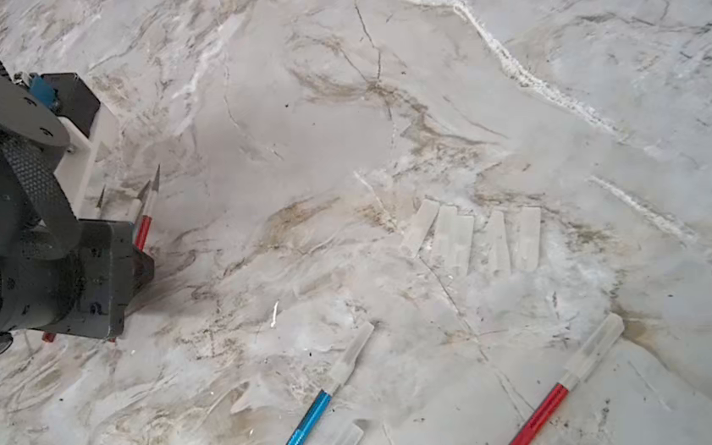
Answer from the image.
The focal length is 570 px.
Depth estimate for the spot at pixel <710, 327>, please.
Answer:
~32 centimetres
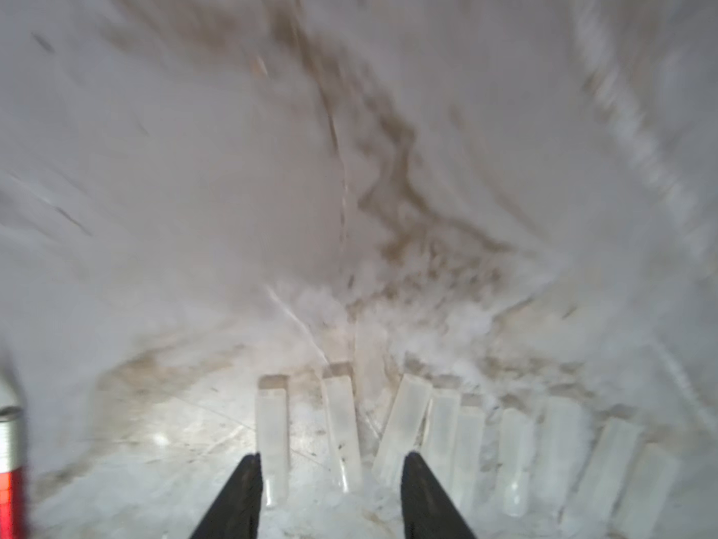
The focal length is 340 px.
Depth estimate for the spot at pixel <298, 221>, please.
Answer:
~12 centimetres
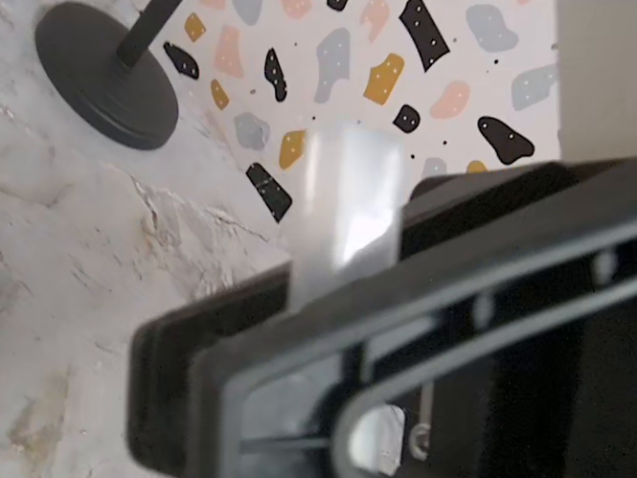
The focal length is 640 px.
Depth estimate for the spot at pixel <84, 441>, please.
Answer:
~30 centimetres
